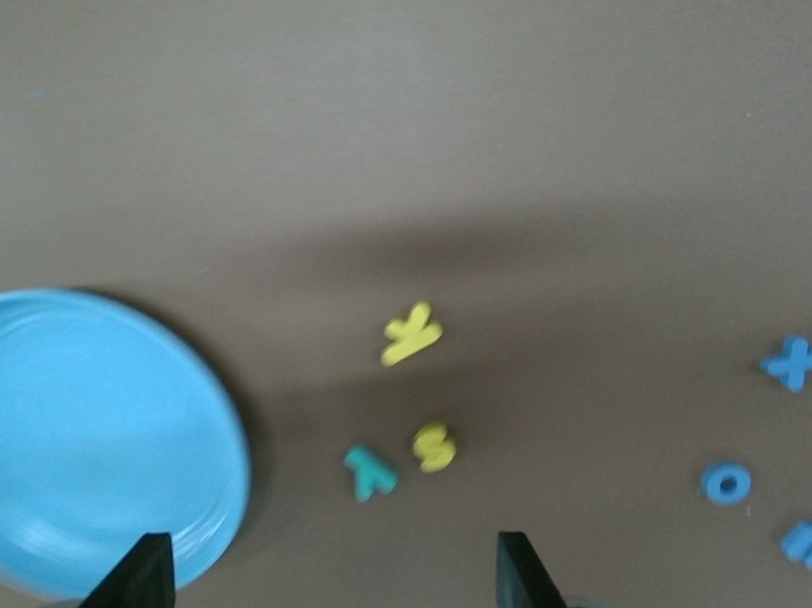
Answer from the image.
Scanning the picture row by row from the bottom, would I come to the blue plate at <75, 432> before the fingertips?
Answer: no
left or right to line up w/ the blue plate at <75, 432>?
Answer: left
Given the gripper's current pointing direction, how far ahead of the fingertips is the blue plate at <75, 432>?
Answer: ~15.8 cm
